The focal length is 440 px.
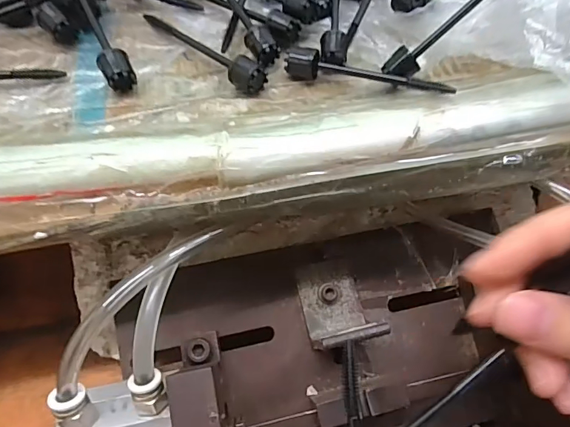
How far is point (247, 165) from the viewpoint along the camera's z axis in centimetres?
19.3

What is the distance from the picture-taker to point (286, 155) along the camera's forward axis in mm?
196

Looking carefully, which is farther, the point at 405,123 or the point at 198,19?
the point at 198,19

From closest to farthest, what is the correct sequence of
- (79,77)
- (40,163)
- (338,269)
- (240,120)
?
(40,163) → (240,120) → (79,77) → (338,269)

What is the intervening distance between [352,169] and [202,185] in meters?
0.067

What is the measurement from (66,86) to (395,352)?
0.765 feet

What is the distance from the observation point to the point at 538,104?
0.214m

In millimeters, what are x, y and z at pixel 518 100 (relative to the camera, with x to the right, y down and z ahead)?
(115, -55, 214)

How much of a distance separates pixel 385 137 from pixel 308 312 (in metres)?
0.114

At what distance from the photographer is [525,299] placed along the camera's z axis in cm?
13.0

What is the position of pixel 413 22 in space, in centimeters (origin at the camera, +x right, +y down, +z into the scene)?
(7.2, -10.5, 24.9)

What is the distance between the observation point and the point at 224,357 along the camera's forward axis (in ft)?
0.831

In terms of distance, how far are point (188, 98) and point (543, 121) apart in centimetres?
17.9

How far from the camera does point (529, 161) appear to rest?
215mm

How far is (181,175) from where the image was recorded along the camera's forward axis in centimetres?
19.1

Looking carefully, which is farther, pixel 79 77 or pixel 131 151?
pixel 79 77

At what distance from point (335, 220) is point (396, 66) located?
106 mm

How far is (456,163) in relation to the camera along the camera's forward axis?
0.210 metres

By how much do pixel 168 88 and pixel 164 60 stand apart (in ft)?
0.072

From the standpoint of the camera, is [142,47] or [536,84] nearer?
[536,84]

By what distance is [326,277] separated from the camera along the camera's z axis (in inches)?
10.38

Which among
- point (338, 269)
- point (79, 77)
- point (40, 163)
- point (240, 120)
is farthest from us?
point (338, 269)

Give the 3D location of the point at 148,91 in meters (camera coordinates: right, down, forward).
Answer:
(-0.070, -0.062, 0.238)
